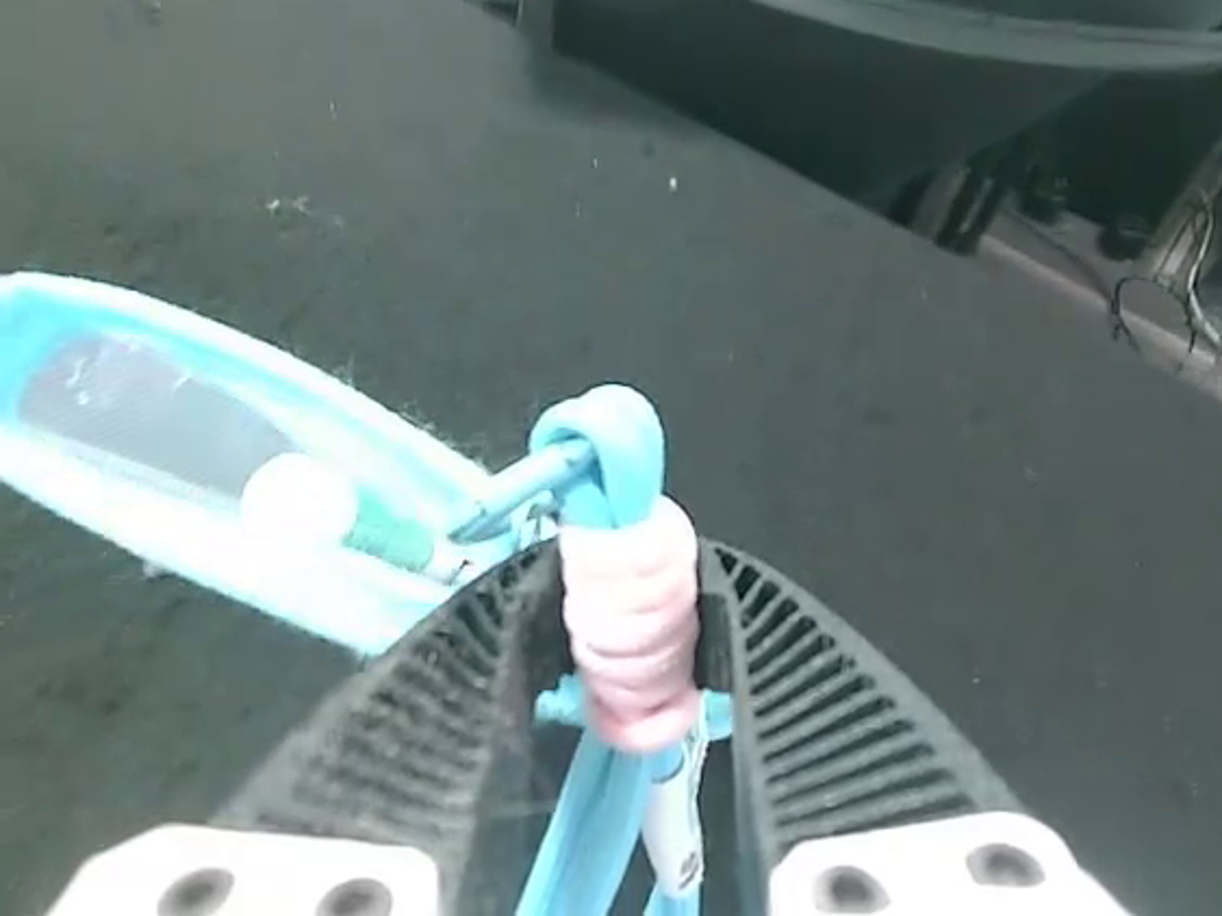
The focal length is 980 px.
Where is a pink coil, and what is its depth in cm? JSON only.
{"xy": [630, 578], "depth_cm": 11.9}
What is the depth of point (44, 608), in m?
0.315
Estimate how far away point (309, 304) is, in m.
0.407
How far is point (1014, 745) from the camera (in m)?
0.339
